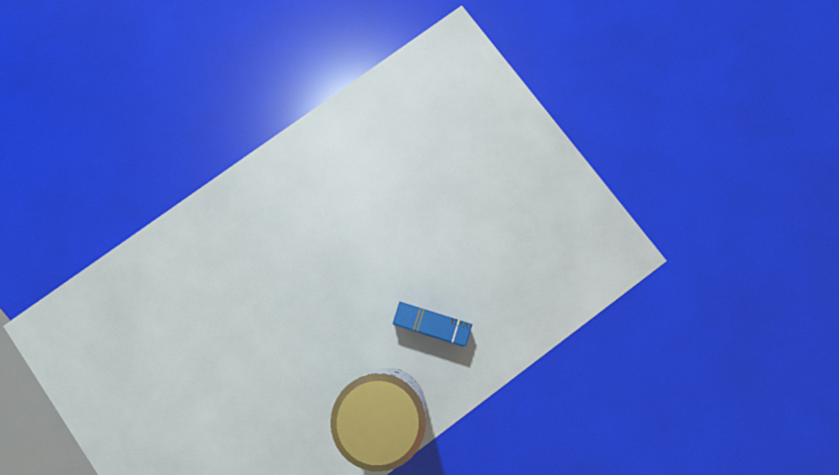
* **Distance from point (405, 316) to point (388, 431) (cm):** 12.1
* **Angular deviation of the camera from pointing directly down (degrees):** 9
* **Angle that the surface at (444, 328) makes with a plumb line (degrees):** 90
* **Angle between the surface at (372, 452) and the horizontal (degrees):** 0
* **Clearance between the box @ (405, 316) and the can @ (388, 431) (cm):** 2.9
